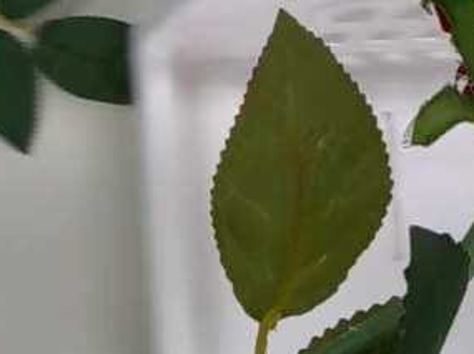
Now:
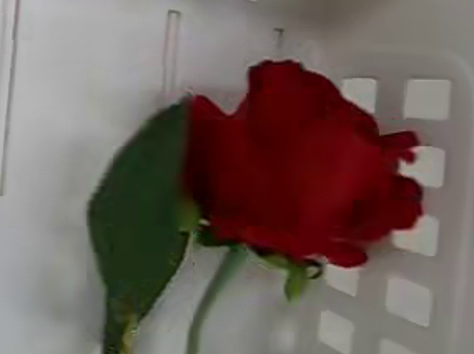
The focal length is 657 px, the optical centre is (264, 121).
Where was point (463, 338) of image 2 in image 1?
out of view
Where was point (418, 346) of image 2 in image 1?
out of view
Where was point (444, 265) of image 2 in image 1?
out of view
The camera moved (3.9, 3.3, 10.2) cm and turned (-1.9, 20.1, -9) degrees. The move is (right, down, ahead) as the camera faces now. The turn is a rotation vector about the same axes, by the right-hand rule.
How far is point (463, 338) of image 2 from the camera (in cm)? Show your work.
Same point in image 1: out of view, so can't triangulate
Estimated depth: about 22.3 cm
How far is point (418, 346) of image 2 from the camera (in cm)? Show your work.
Same point in image 1: out of view, so can't triangulate
Estimated depth: about 23.9 cm
